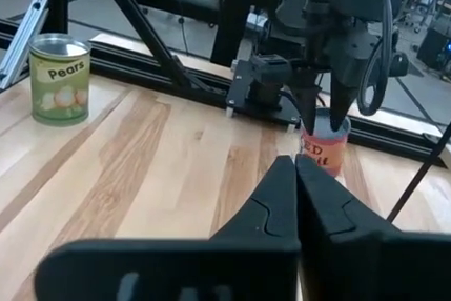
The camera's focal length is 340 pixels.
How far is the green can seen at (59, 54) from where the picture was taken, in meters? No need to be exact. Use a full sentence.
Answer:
The distance between the lens and the green can seen at (59, 54) is 0.40 meters.
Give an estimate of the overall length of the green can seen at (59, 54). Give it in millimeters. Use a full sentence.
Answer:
The actual length of the green can seen at (59, 54) is close to 117 millimeters.
